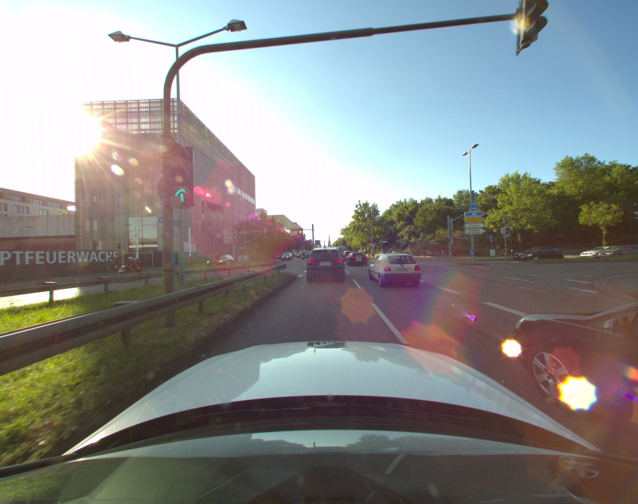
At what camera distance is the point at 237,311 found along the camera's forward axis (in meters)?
5.61

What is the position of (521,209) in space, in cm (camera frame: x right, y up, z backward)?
(2510, 516, -3031)

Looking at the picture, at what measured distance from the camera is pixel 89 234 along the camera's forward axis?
1542 inches

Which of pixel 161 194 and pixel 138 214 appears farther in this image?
pixel 138 214

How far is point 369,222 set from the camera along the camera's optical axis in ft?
161

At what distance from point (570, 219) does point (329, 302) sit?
52806 millimetres

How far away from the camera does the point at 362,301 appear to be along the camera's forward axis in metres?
7.46

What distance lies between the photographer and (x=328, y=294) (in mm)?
8788

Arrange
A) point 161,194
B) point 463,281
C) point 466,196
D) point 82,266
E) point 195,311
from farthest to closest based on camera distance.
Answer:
point 466,196, point 82,266, point 463,281, point 195,311, point 161,194

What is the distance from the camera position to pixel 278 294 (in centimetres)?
887

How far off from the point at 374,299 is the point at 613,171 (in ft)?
231

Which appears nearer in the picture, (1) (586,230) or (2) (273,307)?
(2) (273,307)

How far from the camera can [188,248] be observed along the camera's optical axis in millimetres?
33930

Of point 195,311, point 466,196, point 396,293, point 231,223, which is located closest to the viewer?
point 195,311

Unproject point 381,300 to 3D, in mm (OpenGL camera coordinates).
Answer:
(1834, -1561, -7545)

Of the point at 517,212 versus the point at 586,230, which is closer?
the point at 517,212

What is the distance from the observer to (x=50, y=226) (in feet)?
130

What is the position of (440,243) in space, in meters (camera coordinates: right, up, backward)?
(22.73, 1.46, -46.32)

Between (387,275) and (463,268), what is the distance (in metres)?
10.7

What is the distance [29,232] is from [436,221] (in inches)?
2803

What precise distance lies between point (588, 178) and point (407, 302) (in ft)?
178

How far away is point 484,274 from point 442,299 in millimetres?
8318

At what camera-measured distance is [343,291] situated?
30.2 feet
